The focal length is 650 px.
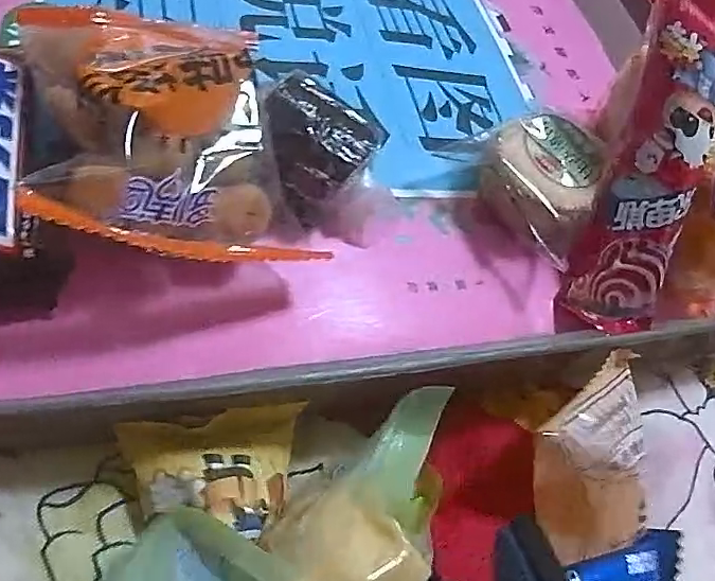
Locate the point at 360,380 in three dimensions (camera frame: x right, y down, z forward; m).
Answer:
(0.001, 0.017, 0.123)

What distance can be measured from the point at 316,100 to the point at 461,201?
0.059 m

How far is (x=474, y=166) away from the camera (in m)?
0.202

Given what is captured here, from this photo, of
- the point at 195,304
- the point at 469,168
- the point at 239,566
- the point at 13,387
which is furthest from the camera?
the point at 469,168

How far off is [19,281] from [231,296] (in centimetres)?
5.0

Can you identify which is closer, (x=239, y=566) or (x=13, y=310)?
(x=239, y=566)

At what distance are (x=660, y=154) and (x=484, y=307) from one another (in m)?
0.068

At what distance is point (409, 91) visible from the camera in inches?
8.17

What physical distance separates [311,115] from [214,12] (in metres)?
0.074

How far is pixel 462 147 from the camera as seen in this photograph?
8.02 inches

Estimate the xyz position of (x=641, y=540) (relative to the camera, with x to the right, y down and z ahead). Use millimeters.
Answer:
(69, 59, 139)

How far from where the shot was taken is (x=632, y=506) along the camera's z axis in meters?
0.139

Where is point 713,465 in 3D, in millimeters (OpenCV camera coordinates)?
(115, 54, 182)

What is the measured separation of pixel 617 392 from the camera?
14.7cm

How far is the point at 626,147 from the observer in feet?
0.586

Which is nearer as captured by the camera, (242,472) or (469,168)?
(242,472)

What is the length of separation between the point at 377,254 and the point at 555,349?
0.055 metres

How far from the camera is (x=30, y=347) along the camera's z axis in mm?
131

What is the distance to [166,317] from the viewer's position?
14.6 cm

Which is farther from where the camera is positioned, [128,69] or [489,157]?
[489,157]

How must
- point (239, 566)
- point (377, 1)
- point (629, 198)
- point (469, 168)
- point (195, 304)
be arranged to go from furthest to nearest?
point (377, 1), point (469, 168), point (629, 198), point (195, 304), point (239, 566)

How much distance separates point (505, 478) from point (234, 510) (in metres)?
0.075

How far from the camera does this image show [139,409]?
11.0 cm
